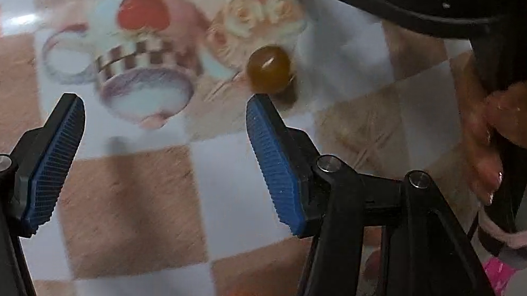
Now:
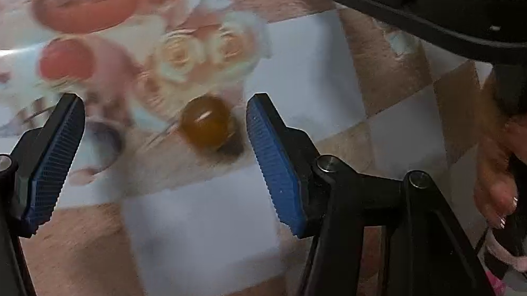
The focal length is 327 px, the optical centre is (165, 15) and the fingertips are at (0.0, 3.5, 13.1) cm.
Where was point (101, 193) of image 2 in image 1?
[172, 136]
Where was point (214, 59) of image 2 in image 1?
[271, 19]
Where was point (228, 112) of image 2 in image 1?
[289, 60]
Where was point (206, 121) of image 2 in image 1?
[271, 65]
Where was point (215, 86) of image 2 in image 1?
[274, 42]
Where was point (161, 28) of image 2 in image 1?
out of view
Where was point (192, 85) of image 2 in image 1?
[254, 39]
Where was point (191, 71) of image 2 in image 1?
[253, 27]
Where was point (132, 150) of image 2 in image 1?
[202, 95]
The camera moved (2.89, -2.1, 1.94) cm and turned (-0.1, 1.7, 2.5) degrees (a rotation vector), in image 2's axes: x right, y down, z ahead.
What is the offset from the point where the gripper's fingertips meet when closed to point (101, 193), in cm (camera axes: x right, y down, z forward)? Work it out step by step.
In image 1: (172, 136)
Lens distortion: too large to triangulate
Estimated depth ≈ 12.4 cm
Right of the camera ≈ -2.7 cm
Down from the camera ≈ 7.7 cm
Offset = (right, down, depth) - fingertips = (-2.7, 7.7, 12.4) - (0.0, 3.5, 13.1) = (-2.7, 4.2, -0.7) cm
Is that point where the fingertips would close? no
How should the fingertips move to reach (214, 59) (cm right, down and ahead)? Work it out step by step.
In image 1: (271, 19)
Lens distortion: too large to triangulate
Estimated depth ≈ 14.9 cm
Right of the camera = (x - centre x) · depth / focal length = (214 - 165) · 14.9 / 327 = 2.2 cm
Down from the camera = (y - centre y) · depth / focal length = (59 - 15) · 14.9 / 327 = 2.0 cm
Offset = (right, down, depth) - fingertips = (2.2, 2.0, 14.9) - (0.0, 3.5, 13.1) = (2.2, -1.5, 1.8) cm
Is that point where the fingertips would close? no
